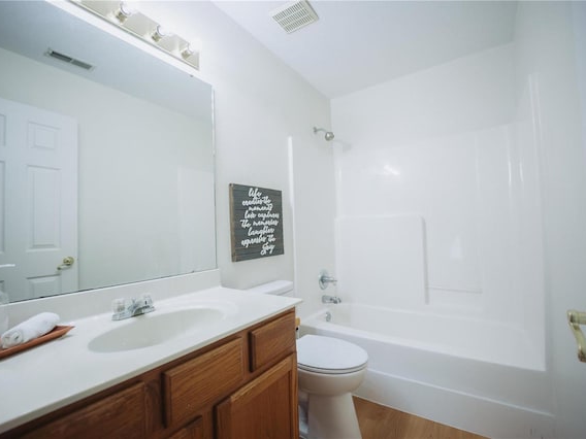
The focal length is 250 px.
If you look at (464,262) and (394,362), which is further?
(464,262)

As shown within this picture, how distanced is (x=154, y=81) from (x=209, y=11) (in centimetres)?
65

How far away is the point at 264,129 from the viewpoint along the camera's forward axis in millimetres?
1835

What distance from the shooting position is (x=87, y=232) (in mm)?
975

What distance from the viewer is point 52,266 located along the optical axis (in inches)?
35.1

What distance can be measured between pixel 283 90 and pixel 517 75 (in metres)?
1.73

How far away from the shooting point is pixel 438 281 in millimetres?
2098

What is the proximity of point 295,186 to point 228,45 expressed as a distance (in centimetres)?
103

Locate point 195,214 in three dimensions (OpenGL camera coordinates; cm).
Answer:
(-51, 2, -135)

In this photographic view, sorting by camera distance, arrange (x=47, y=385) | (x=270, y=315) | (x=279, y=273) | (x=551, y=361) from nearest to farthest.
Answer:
(x=47, y=385), (x=270, y=315), (x=551, y=361), (x=279, y=273)

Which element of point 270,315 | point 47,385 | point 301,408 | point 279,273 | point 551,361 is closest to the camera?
point 47,385

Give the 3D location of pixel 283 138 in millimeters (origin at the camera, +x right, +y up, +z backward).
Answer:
(-73, 642, -2008)

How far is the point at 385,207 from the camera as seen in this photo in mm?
2384

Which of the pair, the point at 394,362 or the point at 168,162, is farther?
the point at 394,362

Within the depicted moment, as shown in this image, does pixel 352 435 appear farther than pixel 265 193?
No

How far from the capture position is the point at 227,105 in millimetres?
1577

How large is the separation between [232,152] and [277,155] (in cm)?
44

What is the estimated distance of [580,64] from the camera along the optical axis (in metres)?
0.51

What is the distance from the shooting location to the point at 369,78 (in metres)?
2.32

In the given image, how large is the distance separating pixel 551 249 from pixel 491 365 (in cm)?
69

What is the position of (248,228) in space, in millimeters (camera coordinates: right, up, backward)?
(-283, -56, -1628)

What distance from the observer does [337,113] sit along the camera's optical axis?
267 cm

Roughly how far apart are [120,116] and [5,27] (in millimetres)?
370
